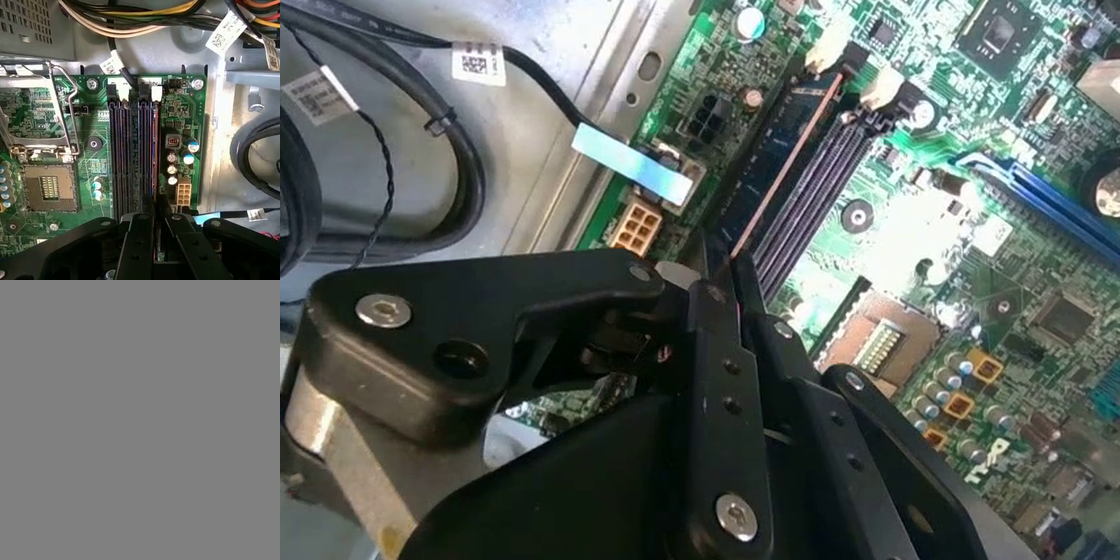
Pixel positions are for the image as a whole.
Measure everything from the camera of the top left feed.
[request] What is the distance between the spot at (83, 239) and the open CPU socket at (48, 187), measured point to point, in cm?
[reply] My estimate is 10.0 centimetres.
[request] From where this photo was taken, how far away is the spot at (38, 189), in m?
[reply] 0.180 metres, roughly.
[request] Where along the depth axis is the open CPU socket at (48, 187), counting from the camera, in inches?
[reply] That's 7.1 inches.
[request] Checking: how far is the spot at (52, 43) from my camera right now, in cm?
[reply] Around 12.2 centimetres.
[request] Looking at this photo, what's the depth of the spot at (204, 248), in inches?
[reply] 3.4 inches or so.
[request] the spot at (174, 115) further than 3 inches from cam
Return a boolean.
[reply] True
